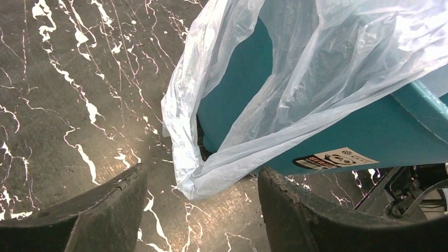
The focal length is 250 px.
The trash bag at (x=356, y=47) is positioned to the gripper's right.
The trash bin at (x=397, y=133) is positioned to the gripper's right.
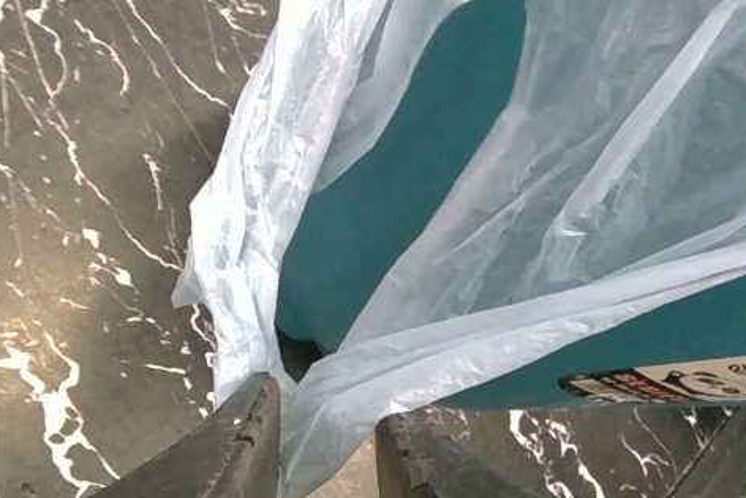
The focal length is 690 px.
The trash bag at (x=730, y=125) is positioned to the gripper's right.
